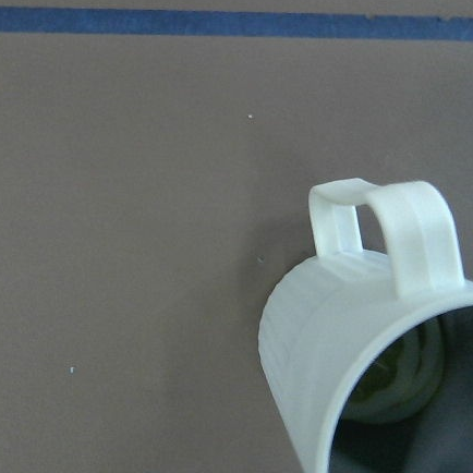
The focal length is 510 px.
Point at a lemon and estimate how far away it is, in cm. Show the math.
Location: (400, 378)
Opposite edges: (361, 422), (443, 340)
Apparent size = √((443 - 361)² + (422 - 340)²) = 116 px
Real size ≈ 4.5 cm
Distance = focal length × real size / apparent size = 510 × 4.5 / 116 = 19.8 cm
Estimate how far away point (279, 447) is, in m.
0.219
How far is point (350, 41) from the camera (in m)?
0.209
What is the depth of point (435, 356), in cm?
19.7
